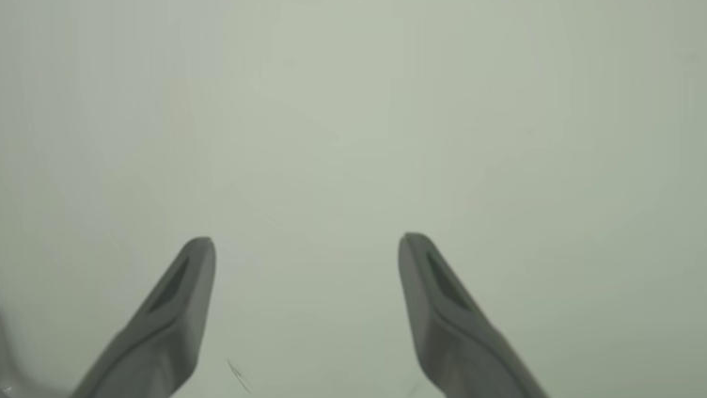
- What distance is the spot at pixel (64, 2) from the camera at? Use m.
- About 0.627 meters.
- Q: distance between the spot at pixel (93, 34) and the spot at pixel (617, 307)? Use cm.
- About 74.1 centimeters.
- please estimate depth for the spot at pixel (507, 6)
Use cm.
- About 52.6 centimeters.
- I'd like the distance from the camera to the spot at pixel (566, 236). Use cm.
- About 56.0 centimeters.
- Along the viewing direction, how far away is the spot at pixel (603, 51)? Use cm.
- About 51.8 centimeters.
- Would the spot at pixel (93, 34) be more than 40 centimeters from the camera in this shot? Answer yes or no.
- Yes.
